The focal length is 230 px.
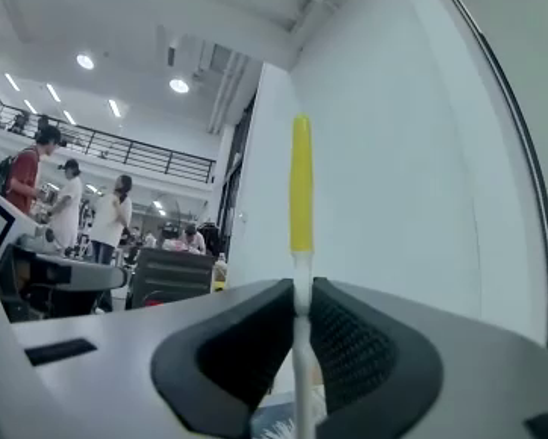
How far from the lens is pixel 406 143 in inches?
22.25

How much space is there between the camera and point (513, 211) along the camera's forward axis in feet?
0.914

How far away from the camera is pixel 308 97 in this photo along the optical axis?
1.248 metres

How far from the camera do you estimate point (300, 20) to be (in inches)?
51.40

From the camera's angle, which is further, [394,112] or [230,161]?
[230,161]

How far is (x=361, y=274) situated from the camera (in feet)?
2.279

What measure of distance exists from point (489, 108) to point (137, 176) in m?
6.839

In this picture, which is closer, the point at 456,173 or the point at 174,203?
the point at 456,173

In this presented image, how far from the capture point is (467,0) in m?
0.410

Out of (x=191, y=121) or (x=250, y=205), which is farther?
(x=191, y=121)

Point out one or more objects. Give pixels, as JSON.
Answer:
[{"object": "brush", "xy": [300, 193]}]

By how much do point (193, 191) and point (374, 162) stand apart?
5981mm

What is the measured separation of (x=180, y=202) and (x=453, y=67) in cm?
638.8

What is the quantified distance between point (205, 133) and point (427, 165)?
6652mm

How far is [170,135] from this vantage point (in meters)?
5.930

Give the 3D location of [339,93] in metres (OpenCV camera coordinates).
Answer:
(0.303, -0.590, 0.923)

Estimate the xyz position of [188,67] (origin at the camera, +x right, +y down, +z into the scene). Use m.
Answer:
(-2.230, -3.580, 4.665)

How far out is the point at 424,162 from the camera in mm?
506
